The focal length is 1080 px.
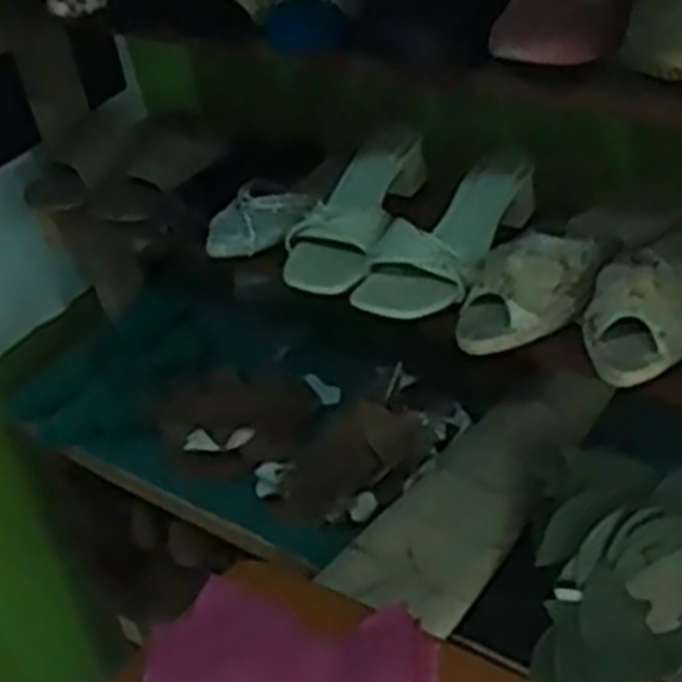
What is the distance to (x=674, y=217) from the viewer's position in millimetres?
923

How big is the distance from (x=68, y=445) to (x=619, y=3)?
2.635 ft

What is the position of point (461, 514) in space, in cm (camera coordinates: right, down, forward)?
(10.8, 15.6, 100.0)

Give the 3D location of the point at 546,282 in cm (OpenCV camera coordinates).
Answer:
(16.1, -4.7, 85.8)

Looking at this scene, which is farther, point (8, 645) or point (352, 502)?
point (8, 645)

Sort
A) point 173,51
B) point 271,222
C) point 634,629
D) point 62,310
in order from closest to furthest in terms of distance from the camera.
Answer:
point 634,629
point 271,222
point 173,51
point 62,310

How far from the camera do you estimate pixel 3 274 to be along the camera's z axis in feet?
3.998

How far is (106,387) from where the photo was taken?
4.106ft

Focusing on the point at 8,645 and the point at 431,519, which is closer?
the point at 431,519

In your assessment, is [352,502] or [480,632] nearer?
[480,632]

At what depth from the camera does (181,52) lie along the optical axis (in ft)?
3.875

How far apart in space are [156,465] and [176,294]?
0.304m

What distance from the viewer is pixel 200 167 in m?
1.146

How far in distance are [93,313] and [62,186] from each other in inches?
9.72

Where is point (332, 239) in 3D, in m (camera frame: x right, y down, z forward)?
(-0.008, -0.092, 0.980)

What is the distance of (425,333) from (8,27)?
1.889 feet

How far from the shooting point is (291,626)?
0.842m

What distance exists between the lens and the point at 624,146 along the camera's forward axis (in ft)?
3.276

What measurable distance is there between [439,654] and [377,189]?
1.395ft

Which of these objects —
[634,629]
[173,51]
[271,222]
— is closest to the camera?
[634,629]

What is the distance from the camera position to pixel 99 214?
1119 mm

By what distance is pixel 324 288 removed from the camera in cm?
95.6

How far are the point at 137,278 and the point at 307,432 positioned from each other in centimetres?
31.6
